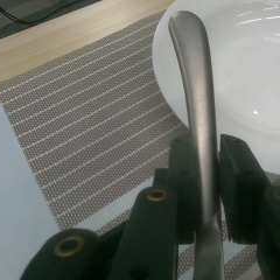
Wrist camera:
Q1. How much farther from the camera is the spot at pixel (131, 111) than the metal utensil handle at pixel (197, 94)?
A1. 12.3 cm

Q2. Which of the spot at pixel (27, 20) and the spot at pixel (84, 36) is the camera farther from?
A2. the spot at pixel (27, 20)

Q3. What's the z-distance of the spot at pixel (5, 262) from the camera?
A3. 17.9 cm

